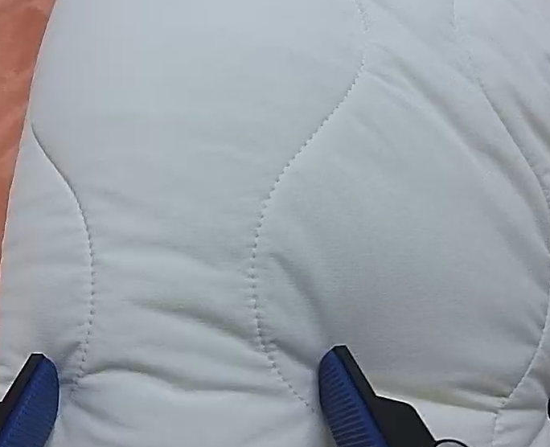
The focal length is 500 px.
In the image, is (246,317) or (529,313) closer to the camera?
(246,317)

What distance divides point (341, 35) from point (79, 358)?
0.373 ft

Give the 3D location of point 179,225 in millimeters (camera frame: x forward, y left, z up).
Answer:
(116, 23, 0)

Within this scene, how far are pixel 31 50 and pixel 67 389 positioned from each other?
0.744 ft

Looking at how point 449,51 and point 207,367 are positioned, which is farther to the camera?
point 449,51

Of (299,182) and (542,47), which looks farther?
(542,47)

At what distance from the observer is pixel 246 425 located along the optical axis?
108 millimetres

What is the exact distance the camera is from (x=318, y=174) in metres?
0.126

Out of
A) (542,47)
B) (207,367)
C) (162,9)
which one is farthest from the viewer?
(542,47)

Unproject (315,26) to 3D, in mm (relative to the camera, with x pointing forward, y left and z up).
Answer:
(137, -13, 57)

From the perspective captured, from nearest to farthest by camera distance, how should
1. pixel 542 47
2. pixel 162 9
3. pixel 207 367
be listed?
pixel 207 367
pixel 162 9
pixel 542 47

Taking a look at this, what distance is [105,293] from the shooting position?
0.110 meters

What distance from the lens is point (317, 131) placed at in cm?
12.9

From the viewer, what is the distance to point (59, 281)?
0.112 m

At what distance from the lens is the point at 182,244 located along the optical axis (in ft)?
0.378

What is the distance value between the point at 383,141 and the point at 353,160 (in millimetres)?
12

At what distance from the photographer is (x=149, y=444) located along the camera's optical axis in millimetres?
101

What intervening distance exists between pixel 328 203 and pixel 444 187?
38mm

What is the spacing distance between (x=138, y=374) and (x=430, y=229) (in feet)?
0.279

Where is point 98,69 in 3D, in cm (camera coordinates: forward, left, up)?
(12.6, 4.8, 4.3)

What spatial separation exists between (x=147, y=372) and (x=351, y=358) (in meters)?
0.047

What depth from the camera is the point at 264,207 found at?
12.1cm

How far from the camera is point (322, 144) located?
0.129 m
